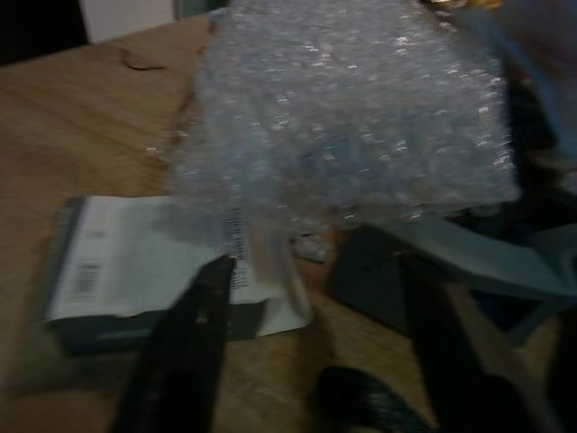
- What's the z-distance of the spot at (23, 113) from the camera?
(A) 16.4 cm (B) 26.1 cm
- B
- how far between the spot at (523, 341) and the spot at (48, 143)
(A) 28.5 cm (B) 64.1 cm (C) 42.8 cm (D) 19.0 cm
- A
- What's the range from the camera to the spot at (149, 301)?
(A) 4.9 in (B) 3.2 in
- A
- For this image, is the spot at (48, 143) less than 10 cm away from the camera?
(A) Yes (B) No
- B
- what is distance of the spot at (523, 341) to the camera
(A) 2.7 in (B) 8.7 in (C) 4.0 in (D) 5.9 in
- D
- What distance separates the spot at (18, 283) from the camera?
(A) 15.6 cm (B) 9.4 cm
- A
